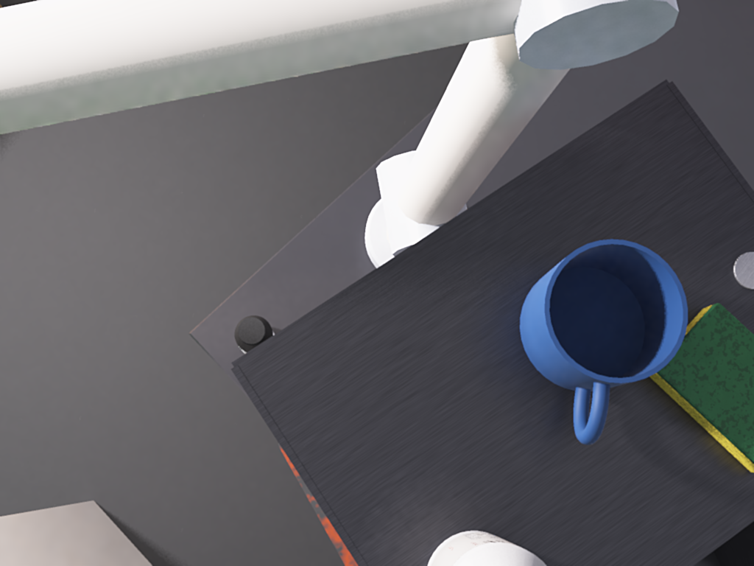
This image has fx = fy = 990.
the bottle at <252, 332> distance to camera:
111 cm
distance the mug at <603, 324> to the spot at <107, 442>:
132 cm
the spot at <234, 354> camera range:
121 cm
